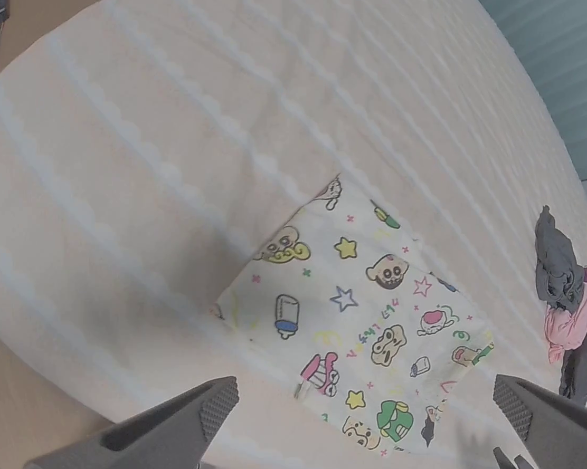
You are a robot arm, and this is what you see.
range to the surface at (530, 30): 795mm.
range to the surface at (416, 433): 239mm.
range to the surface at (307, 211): 264mm.
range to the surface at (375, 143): 342mm.
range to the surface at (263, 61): 300mm.
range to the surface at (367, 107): 348mm.
